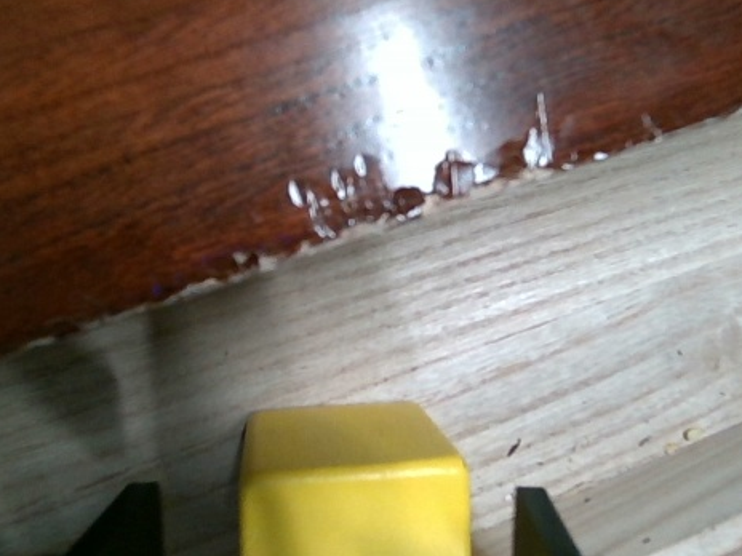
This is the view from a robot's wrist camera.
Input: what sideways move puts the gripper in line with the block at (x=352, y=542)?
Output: Right: 0.4 cm.
